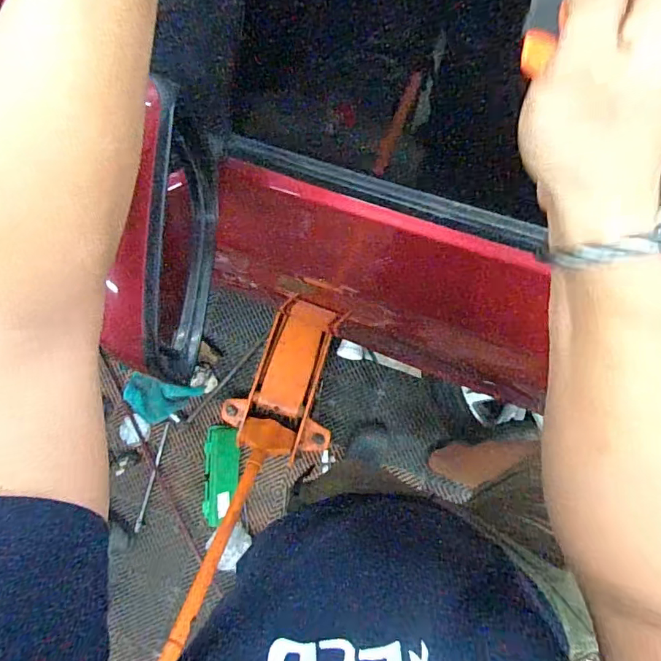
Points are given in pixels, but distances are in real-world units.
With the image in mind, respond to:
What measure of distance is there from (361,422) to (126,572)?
88.7 centimetres

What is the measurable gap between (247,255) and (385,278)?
1.402ft

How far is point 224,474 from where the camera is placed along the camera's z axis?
1.39 metres

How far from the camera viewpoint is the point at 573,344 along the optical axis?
0.28 metres

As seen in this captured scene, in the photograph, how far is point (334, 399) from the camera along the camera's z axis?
148.7 centimetres

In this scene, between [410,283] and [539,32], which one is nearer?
[539,32]

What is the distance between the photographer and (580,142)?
0.746 ft

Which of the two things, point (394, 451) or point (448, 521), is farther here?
point (394, 451)

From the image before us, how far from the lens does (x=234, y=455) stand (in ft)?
4.59

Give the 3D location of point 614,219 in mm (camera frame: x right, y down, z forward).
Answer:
(133, -53, 237)

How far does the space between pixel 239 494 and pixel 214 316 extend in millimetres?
562

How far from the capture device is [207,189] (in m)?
0.43

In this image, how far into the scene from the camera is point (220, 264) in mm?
1437

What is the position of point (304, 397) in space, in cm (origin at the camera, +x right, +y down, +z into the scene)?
(-8.4, 20.1, 141.6)

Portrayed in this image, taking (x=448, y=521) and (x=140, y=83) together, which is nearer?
(x=140, y=83)

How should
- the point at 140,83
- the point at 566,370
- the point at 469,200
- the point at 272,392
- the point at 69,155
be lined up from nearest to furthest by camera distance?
1. the point at 69,155
2. the point at 140,83
3. the point at 566,370
4. the point at 469,200
5. the point at 272,392

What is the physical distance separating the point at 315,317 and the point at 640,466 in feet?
3.91

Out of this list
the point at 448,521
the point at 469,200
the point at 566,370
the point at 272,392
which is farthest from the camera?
the point at 272,392

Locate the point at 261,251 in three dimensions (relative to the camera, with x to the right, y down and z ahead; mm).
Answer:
(-215, -242, 1438)

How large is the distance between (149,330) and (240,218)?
115.1 cm

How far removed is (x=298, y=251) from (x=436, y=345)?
0.51m

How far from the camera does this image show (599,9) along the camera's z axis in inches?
8.76

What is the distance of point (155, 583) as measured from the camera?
4.792ft
